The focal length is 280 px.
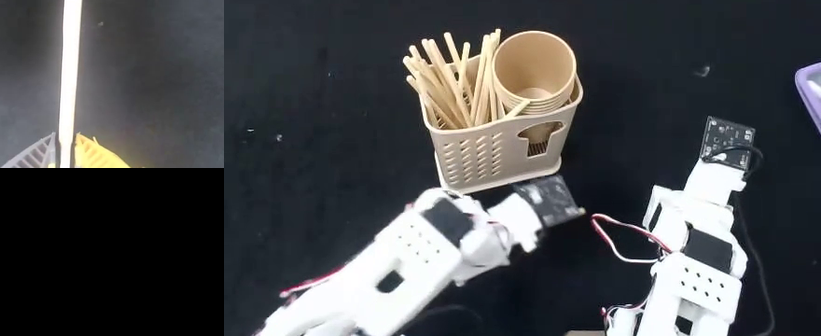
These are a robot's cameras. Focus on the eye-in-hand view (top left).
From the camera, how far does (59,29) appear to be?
0.159 m

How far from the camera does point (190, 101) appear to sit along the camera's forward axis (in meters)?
0.166

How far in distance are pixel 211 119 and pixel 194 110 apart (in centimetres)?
1.2

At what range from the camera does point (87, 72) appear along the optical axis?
0.533 feet

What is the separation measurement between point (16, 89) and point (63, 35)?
0.042 metres

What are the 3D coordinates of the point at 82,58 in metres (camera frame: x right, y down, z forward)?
(-0.017, -0.015, 0.162)

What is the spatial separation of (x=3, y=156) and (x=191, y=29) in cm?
13.6

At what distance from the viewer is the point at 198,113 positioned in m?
0.168

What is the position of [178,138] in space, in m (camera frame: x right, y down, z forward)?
(0.040, 0.033, 0.171)

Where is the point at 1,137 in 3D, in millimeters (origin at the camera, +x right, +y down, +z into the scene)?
(-69, 34, 169)

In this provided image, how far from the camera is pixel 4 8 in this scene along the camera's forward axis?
0.158m

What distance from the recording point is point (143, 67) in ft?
0.534

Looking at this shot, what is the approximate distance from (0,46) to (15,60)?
1.1 cm

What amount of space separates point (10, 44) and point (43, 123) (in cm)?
5.0

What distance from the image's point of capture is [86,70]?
162mm

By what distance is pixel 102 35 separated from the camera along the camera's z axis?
160 millimetres

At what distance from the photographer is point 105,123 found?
16.9 centimetres

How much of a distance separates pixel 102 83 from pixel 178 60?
0.045 metres
